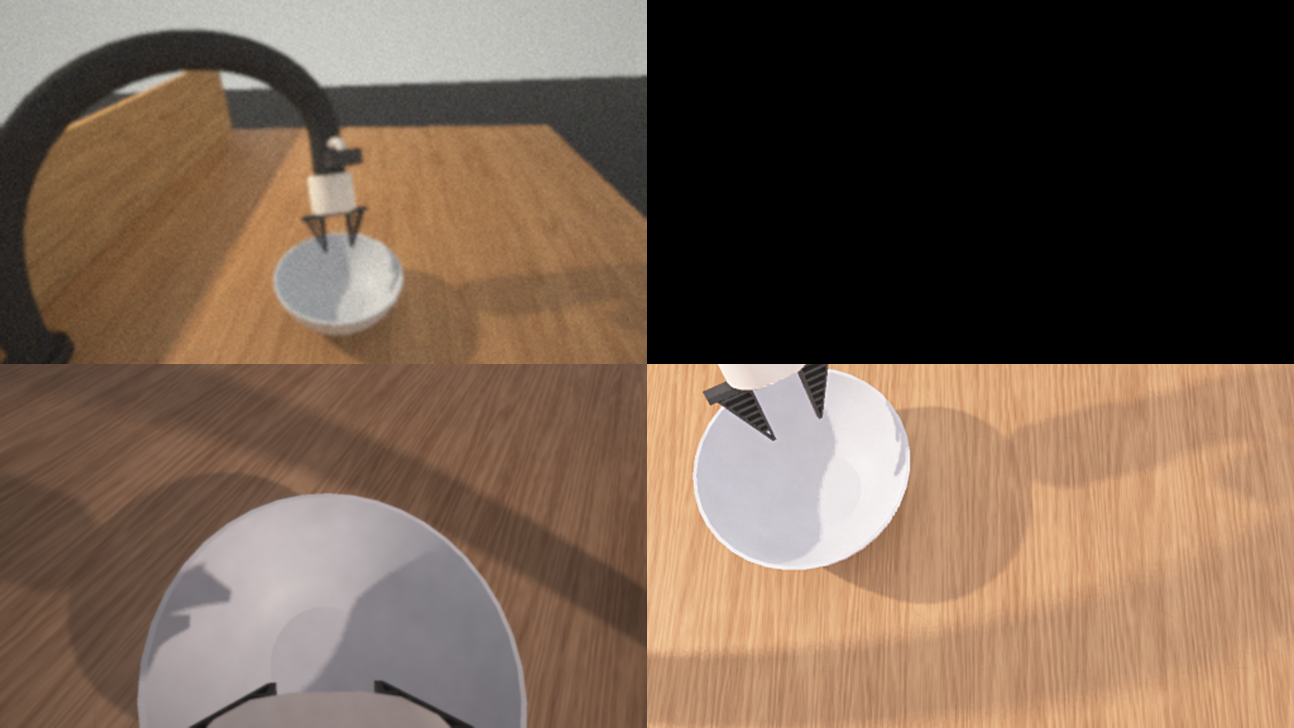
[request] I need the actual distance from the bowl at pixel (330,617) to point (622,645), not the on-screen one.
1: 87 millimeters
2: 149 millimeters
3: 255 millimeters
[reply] 3
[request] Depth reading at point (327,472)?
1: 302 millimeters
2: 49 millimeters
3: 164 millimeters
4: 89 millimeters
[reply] 1
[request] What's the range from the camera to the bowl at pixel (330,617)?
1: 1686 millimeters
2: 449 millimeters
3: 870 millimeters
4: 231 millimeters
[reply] 4
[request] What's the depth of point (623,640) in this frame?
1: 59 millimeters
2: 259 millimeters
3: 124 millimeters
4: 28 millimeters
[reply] 2
